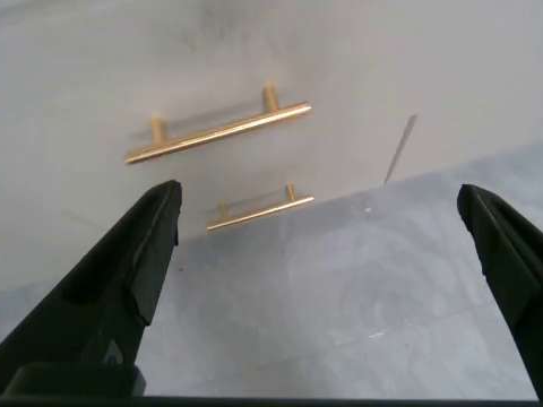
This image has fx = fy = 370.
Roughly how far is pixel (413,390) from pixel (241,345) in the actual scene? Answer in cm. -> 31.4 cm
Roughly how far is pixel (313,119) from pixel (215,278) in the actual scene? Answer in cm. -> 48.5 cm
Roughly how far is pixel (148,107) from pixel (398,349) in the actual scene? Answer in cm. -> 59.2 cm
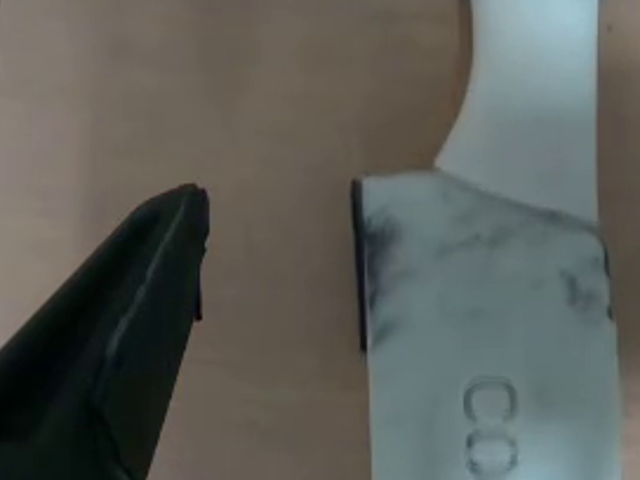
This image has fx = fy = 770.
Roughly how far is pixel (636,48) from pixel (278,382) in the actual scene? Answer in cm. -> 10.2 cm
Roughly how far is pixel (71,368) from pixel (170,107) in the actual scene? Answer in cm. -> 8.3 cm
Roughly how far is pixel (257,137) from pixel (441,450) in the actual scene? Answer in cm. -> 7.2 cm
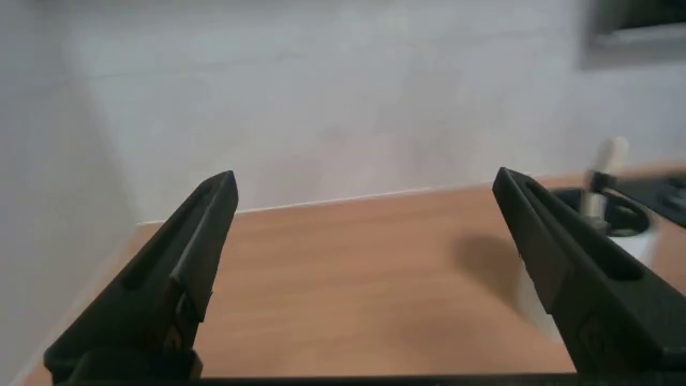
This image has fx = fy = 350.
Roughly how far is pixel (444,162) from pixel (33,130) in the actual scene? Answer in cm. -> 94.9 cm
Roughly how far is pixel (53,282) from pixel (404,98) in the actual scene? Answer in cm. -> 86.4 cm
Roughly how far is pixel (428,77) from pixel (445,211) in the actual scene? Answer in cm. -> 34.7 cm
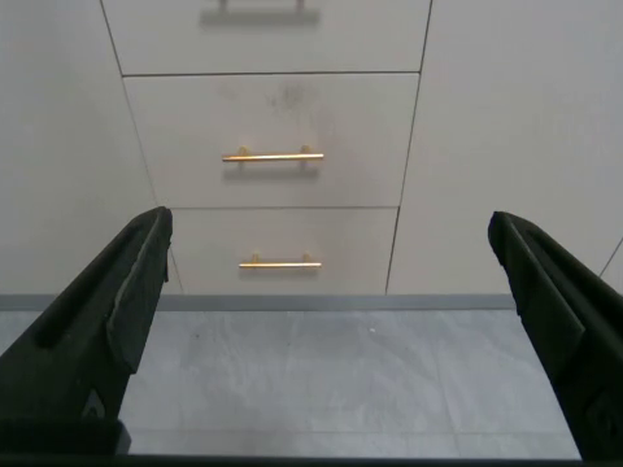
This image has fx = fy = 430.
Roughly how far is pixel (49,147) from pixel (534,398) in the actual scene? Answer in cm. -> 95.0 cm
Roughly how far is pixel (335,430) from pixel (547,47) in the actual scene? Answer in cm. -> 69.0 cm
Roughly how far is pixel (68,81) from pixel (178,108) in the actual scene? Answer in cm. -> 15.2 cm
